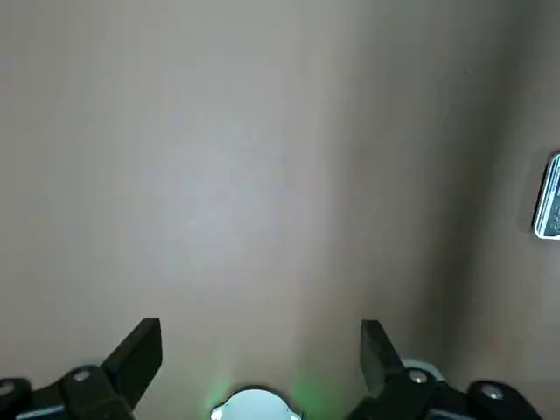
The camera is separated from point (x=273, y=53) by 53 cm.
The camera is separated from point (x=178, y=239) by 61 cm.
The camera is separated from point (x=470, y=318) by 64 cm.
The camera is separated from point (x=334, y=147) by 57 cm.
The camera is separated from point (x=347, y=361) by 67 cm.
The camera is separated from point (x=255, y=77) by 54 cm.
